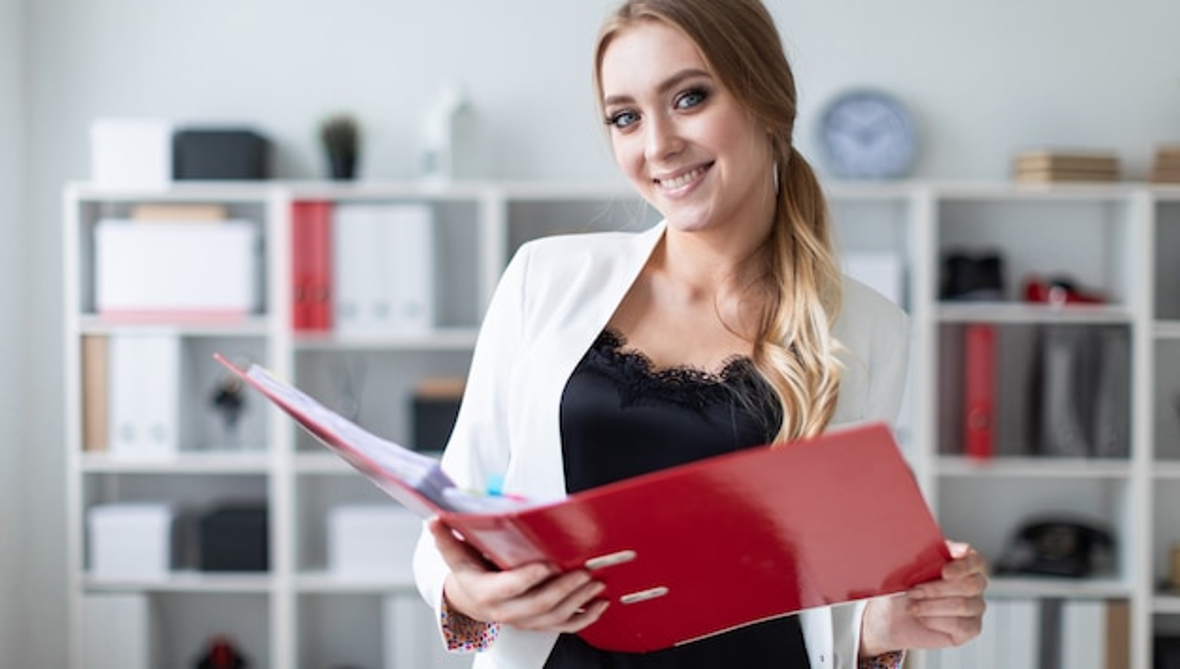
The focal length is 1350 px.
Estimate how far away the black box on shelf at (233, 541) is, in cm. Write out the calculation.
Opposite edges: (198, 537), (268, 537)
Real size ~ 20.8 cm
Size in pixels = 268 - 198 = 70 px
Distance = focal length * real size / size in pixels = 1350 * 20.8 / 70 = 401.1 cm
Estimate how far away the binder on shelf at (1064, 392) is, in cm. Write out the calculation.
Opposite edges: (1066, 327), (1065, 456)
Real size ~ 38.4 cm
Size in pixels = sqrt((1066 - 1065)**2 + (456 - 327)**2) = 129 px
Distance = focal length * real size / size in pixels = 1350 * 38.4 / 129 = 401.9 cm
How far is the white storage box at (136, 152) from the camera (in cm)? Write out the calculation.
Opposite edges: (90, 152), (172, 152)
Real size ~ 24.6 cm
Size in pixels = 172 - 90 = 82 px
Distance = focal length * real size / size in pixels = 1350 * 24.6 / 82 = 405.0 cm
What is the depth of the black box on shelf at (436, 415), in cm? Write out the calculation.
Opposite edges: (442, 377), (422, 452)
Real size ~ 23.2 cm
Size in pixels = sqrt((442 - 422)**2 + (452 - 377)**2) = 78 px
Distance = focal length * real size / size in pixels = 1350 * 23.2 / 78 = 401.5 cm
